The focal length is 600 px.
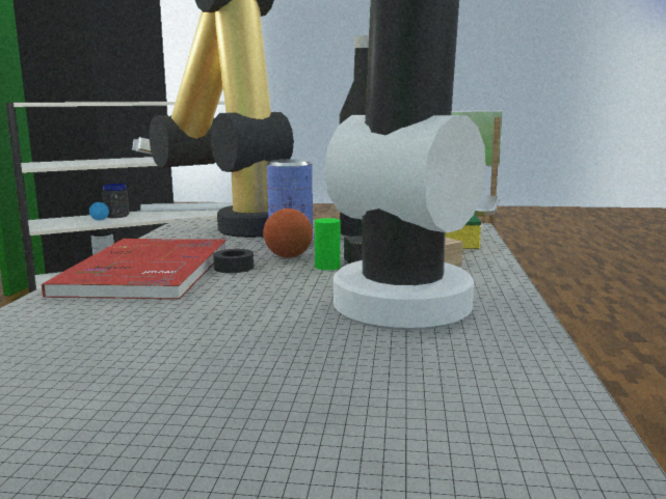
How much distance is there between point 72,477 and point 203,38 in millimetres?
777

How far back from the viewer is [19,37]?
2124 mm

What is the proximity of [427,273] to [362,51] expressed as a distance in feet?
1.491

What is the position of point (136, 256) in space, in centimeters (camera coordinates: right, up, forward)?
(-24.9, -0.9, 76.4)

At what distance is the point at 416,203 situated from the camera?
0.526 meters

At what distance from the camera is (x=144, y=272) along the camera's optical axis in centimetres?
69.3

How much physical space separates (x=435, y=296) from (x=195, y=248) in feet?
1.247

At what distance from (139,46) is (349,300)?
227.1 centimetres

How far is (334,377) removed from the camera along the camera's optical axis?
18.19 inches

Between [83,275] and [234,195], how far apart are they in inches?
12.98

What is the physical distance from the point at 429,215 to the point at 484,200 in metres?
2.249

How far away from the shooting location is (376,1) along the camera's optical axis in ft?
1.770

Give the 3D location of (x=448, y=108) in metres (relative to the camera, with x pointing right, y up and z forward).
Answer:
(0.106, 0.130, 0.555)

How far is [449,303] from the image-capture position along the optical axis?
55.6 cm

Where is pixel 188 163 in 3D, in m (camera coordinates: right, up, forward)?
(-0.260, 0.156, 1.084)

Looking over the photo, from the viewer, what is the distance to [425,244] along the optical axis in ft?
1.859

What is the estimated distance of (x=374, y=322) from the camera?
558mm

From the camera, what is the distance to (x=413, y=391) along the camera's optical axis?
0.438 metres
